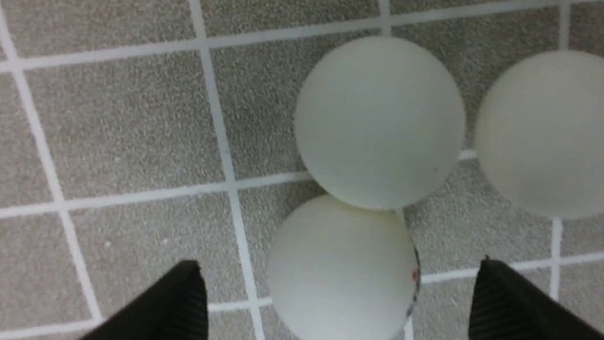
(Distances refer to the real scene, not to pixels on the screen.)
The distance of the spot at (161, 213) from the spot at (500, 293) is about nine centimetres.
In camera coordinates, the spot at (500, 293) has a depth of ten centimetres.
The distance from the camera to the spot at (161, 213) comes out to fifteen centimetres.
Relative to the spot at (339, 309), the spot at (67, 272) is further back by three centimetres.
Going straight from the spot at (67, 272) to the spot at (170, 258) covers three centimetres.
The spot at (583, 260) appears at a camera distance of sixteen centimetres.
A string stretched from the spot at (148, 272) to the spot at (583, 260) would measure thirteen centimetres.
